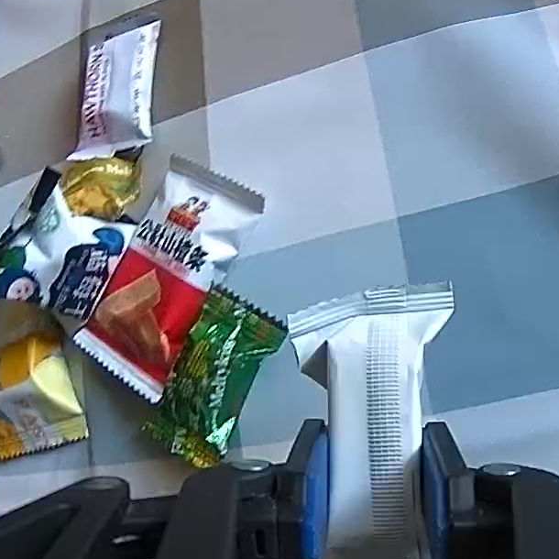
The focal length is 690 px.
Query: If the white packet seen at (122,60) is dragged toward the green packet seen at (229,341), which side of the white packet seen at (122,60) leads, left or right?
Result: right
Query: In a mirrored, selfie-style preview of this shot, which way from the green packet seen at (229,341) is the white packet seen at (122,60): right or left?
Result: right
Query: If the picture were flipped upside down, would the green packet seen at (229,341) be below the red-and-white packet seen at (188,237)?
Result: no
